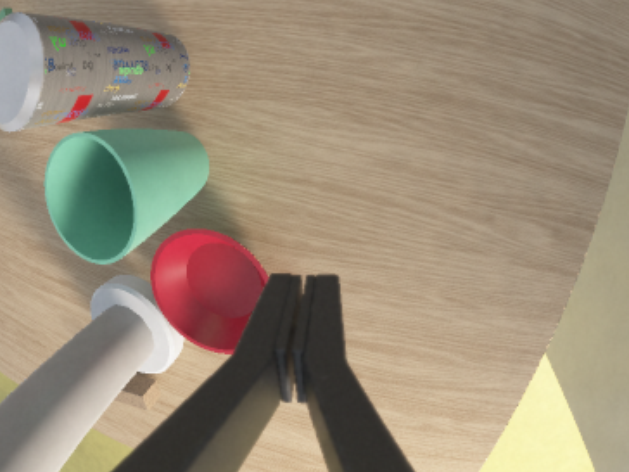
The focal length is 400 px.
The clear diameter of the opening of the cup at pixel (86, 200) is 6.4 cm.
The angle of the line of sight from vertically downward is 24 degrees.
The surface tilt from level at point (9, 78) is 0 degrees.
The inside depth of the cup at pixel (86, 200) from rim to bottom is 9.5 cm.
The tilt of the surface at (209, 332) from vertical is 32 degrees.
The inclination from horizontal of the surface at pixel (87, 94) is 90 degrees.
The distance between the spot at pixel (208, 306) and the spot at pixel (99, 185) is 12.6 cm.
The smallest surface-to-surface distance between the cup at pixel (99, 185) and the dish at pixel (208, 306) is 1.4 cm.
